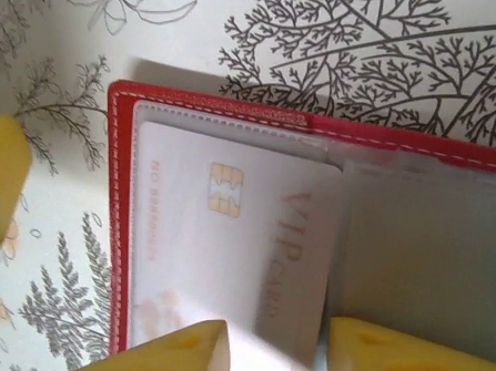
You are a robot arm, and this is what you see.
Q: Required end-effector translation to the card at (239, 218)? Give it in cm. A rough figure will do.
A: left by 1, up by 2, forward by 2
